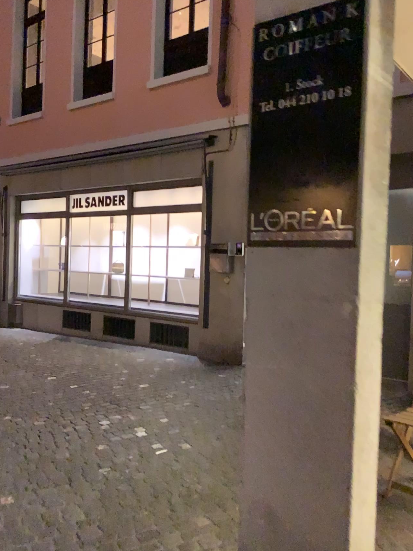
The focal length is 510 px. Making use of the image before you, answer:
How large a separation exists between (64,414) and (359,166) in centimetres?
384

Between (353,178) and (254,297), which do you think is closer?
(353,178)

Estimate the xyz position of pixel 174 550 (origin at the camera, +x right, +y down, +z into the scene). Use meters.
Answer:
(-0.15, 1.26, 2.38)

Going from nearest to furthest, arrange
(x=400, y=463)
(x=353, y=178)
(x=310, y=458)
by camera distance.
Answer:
1. (x=353, y=178)
2. (x=310, y=458)
3. (x=400, y=463)

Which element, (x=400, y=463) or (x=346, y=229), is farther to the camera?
(x=400, y=463)

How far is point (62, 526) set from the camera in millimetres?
2621

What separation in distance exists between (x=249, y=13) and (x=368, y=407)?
121 cm

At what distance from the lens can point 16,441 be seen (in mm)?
3832

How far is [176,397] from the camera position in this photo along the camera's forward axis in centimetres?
502

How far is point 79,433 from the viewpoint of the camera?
3991 millimetres

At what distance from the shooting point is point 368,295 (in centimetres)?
132

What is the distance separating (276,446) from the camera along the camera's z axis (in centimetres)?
148

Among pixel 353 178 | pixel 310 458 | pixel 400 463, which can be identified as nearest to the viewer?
pixel 353 178

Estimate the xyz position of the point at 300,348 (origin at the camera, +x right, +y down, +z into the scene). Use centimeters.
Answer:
(26, 20, 144)

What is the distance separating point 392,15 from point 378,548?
7.19ft

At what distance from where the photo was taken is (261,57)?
152 cm

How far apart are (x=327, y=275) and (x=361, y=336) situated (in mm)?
181

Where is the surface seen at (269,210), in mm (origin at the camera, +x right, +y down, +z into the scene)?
(180, -188, 1477)

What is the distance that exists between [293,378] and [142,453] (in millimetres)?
2449

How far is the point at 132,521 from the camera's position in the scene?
267 cm

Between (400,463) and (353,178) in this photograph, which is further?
(400,463)

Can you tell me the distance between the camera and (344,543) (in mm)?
1350

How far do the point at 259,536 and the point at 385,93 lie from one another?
128 cm
